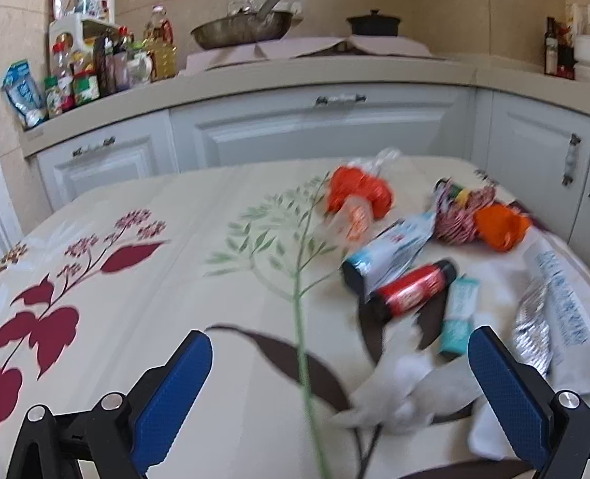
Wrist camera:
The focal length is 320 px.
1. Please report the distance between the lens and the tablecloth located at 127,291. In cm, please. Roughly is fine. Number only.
25
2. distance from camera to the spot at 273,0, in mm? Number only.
587
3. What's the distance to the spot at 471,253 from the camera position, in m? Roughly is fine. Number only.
0.24
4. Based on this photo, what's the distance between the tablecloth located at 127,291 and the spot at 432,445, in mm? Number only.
257
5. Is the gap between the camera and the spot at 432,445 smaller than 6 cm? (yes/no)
No.
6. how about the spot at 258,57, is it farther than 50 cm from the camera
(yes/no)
Yes.
